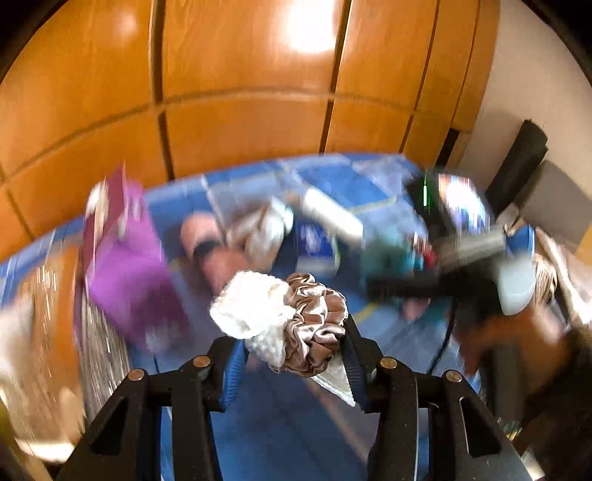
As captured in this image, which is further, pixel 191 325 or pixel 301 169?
pixel 301 169

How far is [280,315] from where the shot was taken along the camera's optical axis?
104 mm

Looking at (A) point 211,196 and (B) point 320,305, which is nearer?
(B) point 320,305

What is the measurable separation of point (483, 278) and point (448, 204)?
5.5cm

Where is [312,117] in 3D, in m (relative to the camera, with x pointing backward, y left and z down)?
(-0.461, -0.041, -0.331)

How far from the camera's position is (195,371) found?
0.07m

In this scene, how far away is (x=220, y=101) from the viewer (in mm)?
334

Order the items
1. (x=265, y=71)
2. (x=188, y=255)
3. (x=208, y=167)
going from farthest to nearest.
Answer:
1. (x=208, y=167)
2. (x=265, y=71)
3. (x=188, y=255)

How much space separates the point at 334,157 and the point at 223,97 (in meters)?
0.30

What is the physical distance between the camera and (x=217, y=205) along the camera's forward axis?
33.6 centimetres

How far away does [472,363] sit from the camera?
12.4 cm

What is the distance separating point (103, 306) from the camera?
0.346 ft

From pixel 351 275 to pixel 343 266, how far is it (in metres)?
0.02

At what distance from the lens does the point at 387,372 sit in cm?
6.9

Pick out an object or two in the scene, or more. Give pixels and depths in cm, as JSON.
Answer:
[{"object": "blue plaid cloth", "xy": [281, 426], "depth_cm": 15.2}, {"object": "brown satin scrunchie", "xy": [318, 315], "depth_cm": 10.6}]

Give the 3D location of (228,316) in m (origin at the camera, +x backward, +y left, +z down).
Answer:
(-0.095, 0.029, 0.026)

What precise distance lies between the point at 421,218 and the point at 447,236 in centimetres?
2.9

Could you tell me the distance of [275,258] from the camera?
281 mm
